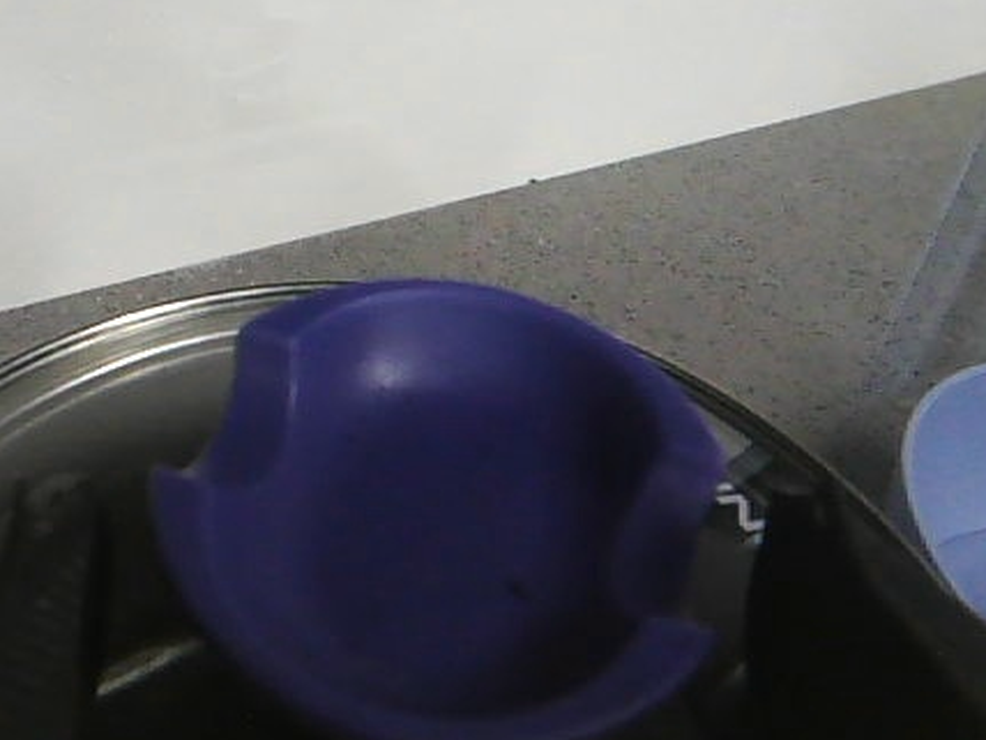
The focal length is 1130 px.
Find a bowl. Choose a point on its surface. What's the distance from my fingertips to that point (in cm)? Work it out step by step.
Where the fingertips would meet: at (437, 563), depth ≈ 11.6 cm
Bowl: at (436, 515), depth ≈ 12.3 cm
Forward = object depth − fingertip depth = 12.3 − 11.6 = 0.7 cm
Right of the fingertips ≈ 0.0 cm
Down from the fingertips ≈ -0.3 cm
Total distance = √(forward² + right² + down²) = √(0.7² + 0.0² + (-0.3)²) = 0.8 cm
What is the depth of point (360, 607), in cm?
11.2
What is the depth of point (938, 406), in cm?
33.6
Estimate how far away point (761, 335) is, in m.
0.457
